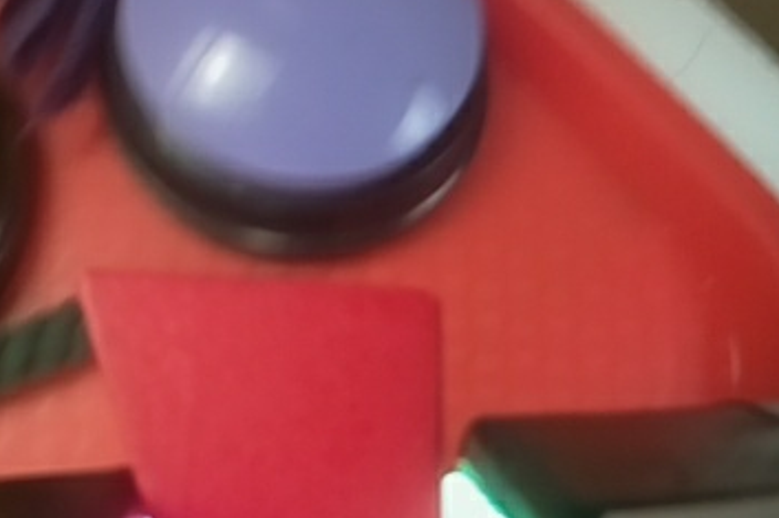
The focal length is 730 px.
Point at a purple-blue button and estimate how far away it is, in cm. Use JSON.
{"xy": [299, 56], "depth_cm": 13.4}
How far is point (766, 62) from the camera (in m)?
0.185
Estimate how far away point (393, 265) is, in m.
0.164
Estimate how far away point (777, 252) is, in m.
0.153
